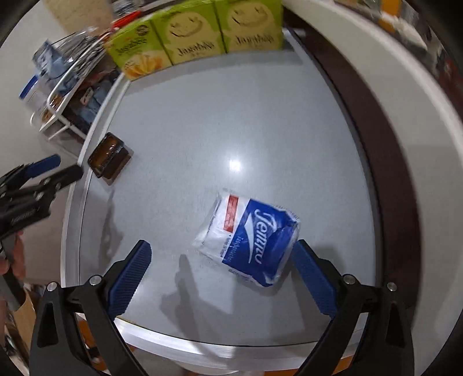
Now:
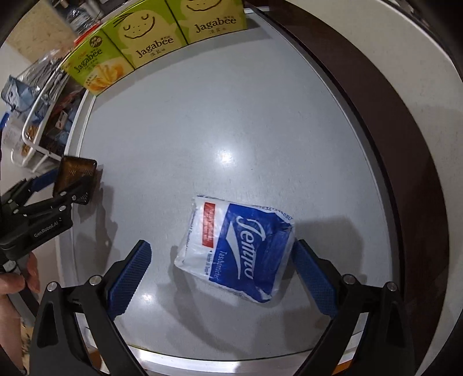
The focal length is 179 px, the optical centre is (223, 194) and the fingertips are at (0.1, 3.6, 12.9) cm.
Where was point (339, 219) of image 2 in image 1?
[333, 227]
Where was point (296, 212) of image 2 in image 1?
[299, 216]
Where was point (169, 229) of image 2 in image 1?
[188, 215]
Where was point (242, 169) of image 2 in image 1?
[258, 172]
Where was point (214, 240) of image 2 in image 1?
[234, 226]
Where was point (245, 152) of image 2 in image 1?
[263, 157]
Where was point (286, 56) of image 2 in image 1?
[312, 81]
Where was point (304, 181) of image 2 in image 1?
[309, 190]
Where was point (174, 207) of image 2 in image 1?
[195, 196]
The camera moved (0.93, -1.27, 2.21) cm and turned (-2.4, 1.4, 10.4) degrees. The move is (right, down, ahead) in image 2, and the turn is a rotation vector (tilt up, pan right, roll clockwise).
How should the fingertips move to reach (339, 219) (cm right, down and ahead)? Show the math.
Same point in image 1: (333, 227)
Lens distortion: too large to triangulate
Estimated depth: about 11.1 cm
Right of the camera: about 8.6 cm
Down from the camera: about 1.9 cm
Offset = (right, down, depth) - fingertips = (8.6, 1.9, 11.1) - (0.1, 3.6, 12.9) = (8.5, -1.7, -1.8) cm
Would the fingertips close on that exact spot? no
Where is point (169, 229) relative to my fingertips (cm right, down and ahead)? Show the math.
Same point in image 1: (188, 215)
Lens distortion: small
With the camera's turn undone = (188, 215) rotated by (2.4, -1.4, -10.4) degrees = (187, 214)
Disparity in x = 187 - 169 = 18 px
Pixels from centre = 187 - 223 = -36 px
Depth = (focal length * move right - pixels from centre * move ahead) / disparity = (179 * 0.93 - (-36) * 2.21) / 18 = (166.47 - (-79.56)) / 18 = 246.03 / 18 = 13.7 cm
Right of the camera: about -4.3 cm
Down from the camera: about 2.8 cm
Offset = (right, down, depth) - fingertips = (-4.3, 2.8, 13.7) - (0.1, 3.6, 12.9) = (-4.4, -0.8, 0.8) cm
Would the fingertips close on that exact spot? maybe
